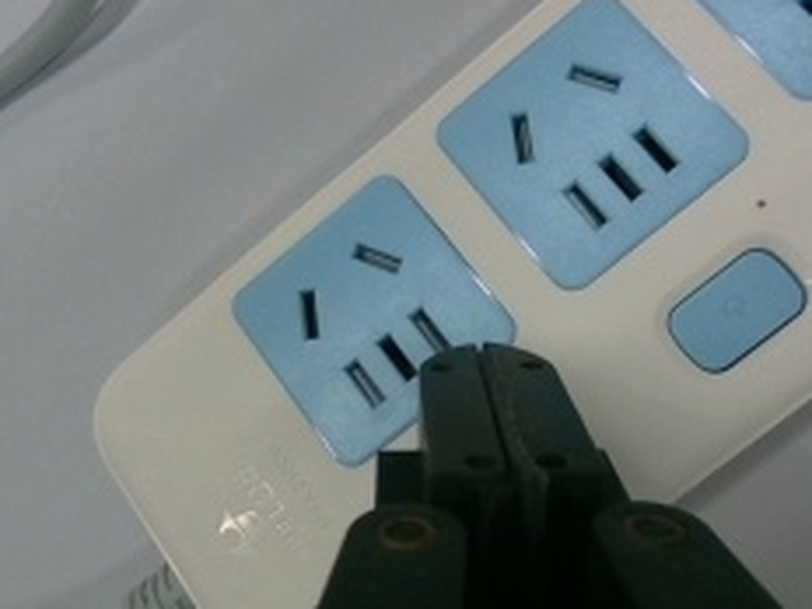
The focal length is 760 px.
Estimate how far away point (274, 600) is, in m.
0.117
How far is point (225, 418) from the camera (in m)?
0.121
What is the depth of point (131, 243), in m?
0.163
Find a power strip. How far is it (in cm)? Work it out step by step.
Position in the image: (778, 120)
Edge pixels: (504, 40), (782, 413)
Span in pixels = √((782 − 504)² + (413 − 40)²) = 465 px
Actual span ≈ 6.9 cm
Distance = focal length × actual span ÷ span in pixels = 760 × 6.9 ÷ 465 = 11.3 cm
